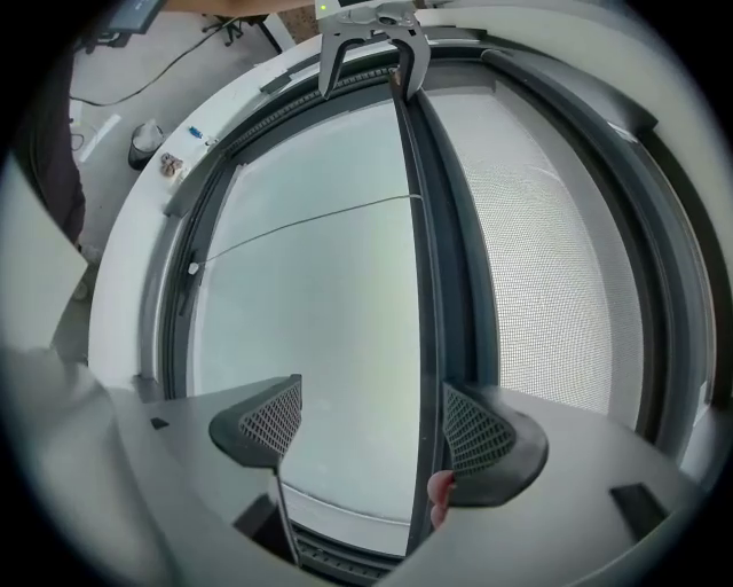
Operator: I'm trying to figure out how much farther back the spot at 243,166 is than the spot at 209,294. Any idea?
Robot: ~0.088 m.
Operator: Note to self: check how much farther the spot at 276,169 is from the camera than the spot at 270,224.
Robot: ~0.047 m.
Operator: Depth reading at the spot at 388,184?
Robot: ~0.219 m.
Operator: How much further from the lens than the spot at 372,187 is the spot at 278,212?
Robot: ~0.057 m.
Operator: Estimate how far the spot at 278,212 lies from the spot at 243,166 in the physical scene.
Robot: ~0.366 m.
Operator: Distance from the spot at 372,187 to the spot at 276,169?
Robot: ~0.289 m.
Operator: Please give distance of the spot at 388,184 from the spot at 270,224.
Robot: ~0.223 m.
